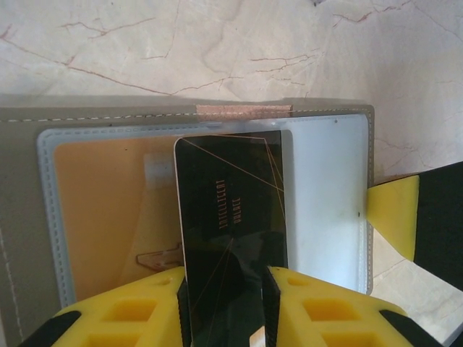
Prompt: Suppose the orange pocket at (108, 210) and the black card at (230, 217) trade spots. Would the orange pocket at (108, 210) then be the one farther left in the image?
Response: No.

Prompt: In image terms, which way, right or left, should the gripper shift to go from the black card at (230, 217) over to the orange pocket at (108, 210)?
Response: Left.

